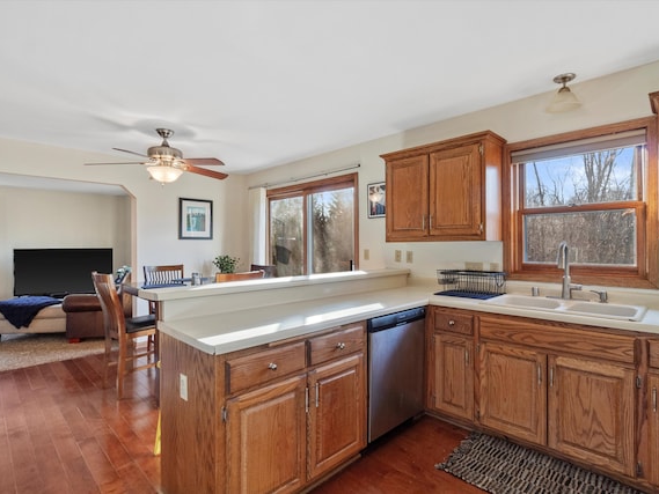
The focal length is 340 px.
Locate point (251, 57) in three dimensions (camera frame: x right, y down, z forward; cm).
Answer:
(-46, -113, 206)

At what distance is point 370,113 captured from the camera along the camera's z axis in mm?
2946

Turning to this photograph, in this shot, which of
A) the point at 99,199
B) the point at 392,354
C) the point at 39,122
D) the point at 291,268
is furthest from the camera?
the point at 99,199

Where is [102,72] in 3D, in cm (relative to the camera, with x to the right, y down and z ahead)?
(-144, -111, 224)

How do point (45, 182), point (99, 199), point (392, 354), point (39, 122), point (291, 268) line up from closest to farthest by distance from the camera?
point (392, 354) < point (39, 122) < point (291, 268) < point (45, 182) < point (99, 199)

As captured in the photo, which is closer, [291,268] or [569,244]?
[569,244]

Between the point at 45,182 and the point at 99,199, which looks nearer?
the point at 45,182

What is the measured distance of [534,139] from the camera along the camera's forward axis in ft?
8.24

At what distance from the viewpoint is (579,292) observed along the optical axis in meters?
2.29

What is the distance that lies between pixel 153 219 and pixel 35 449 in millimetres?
2990

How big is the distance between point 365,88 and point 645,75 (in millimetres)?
1758

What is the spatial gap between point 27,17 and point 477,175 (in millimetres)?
2715

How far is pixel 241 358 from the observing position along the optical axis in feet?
4.78

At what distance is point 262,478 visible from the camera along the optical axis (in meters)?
1.51

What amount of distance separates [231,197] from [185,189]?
694mm

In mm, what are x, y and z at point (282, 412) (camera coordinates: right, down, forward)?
(-216, 761, 1587)

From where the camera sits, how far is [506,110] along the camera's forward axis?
266 cm

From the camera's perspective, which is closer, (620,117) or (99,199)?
(620,117)

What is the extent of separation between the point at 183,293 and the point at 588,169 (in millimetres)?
2759

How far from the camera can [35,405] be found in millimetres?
2781

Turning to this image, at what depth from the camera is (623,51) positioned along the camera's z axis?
193cm

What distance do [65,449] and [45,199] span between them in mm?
6037

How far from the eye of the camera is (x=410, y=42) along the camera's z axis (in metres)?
1.88
